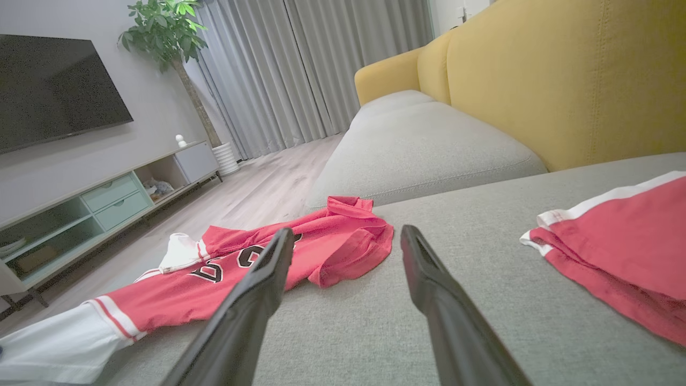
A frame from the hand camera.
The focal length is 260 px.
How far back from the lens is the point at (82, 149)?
Its depth is about 200.5 centimetres.

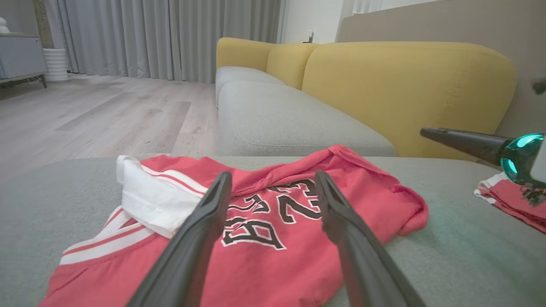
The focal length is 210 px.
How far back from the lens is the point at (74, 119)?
Its depth is about 137.4 centimetres.

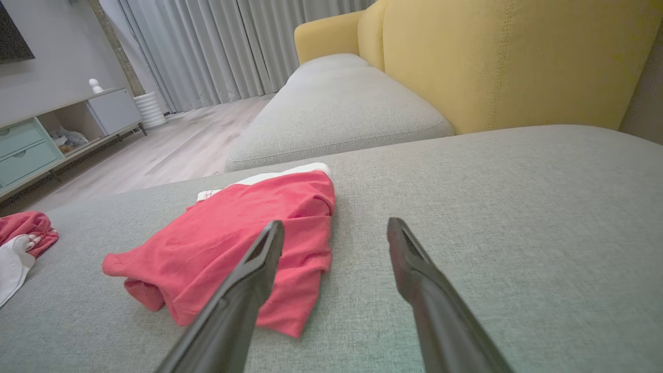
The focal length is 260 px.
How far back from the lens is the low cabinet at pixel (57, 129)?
Its depth is about 201.7 centimetres.

